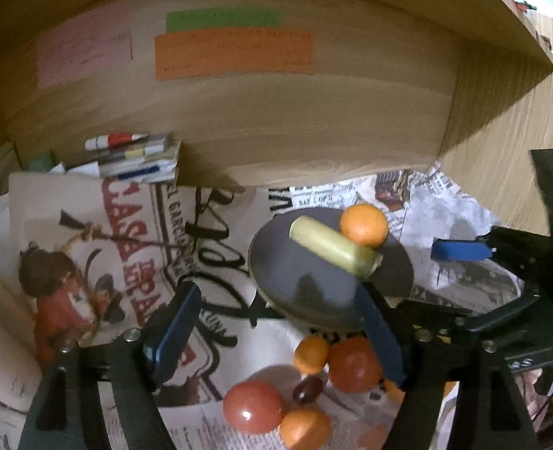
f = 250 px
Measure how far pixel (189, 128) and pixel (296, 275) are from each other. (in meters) About 0.229 meters.
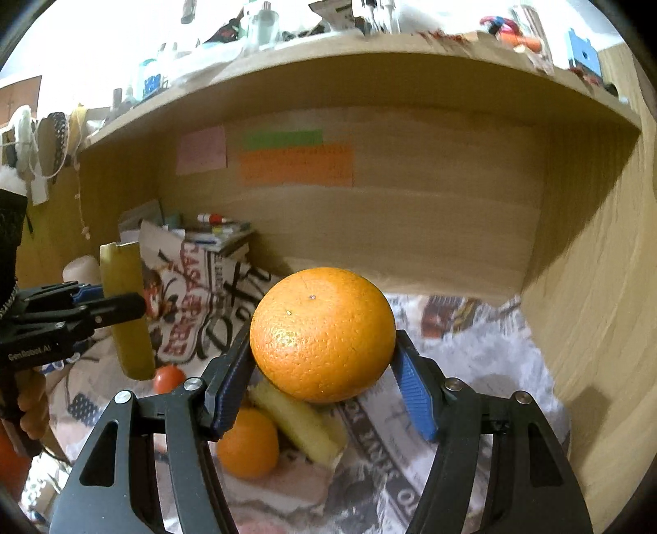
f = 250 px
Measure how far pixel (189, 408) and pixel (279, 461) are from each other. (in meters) About 0.192 meters.
